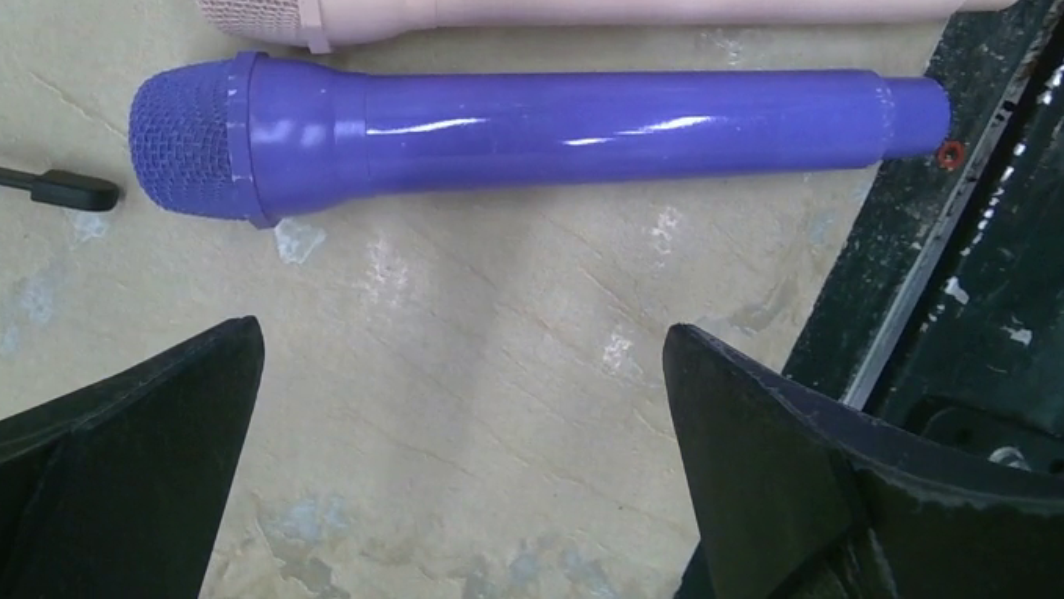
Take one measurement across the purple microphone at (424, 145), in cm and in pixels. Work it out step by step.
Real span ~ 21.9 cm
Edge pixels: (131, 137), (891, 159)
Apparent span = sqrt((891 - 131)**2 + (159 - 137)**2) = 760 px
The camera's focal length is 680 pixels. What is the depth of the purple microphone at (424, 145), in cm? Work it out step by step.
Distance = focal length * real span / apparent span = 680 * 21.9 / 760 = 19.6 cm
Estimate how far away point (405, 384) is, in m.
0.240
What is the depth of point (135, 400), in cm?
9.6
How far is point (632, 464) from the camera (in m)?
0.253
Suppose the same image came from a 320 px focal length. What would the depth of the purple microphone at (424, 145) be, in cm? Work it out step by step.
Distance = focal length * real span / apparent span = 320 * 21.9 / 760 = 9.2 cm
